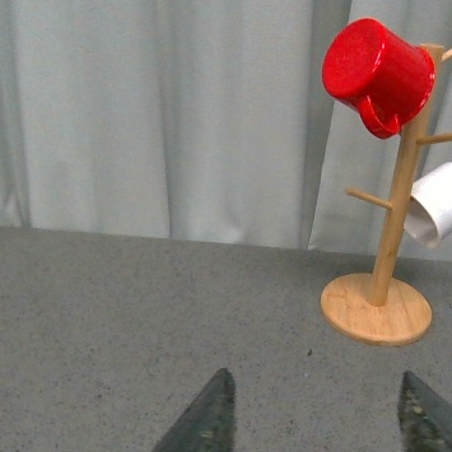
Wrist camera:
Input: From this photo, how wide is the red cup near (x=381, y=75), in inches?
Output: 2.6 in.
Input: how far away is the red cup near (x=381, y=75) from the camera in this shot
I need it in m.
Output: 0.398 m.
